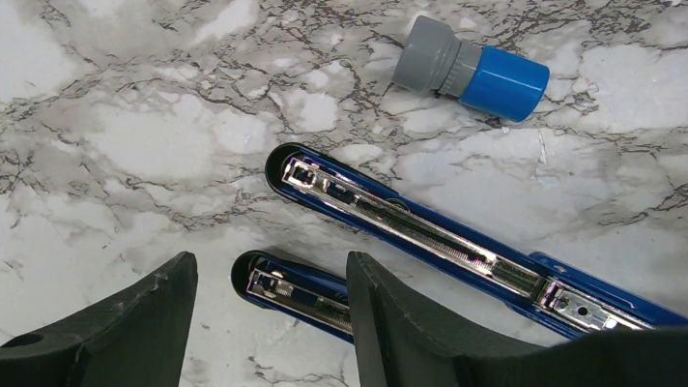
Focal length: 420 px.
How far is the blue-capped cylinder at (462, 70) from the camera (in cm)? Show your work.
True size ≈ 6.4 cm
Edge pixels: (404, 47), (538, 101)
Size in the image = √((538 - 404)² + (101 - 47)²) = 144 px
Depth = focal length · true size / size in the image = 420 · 6.4 / 144 = 18.7 cm
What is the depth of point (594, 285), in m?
0.192
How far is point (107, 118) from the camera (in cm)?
25.2
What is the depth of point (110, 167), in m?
0.254
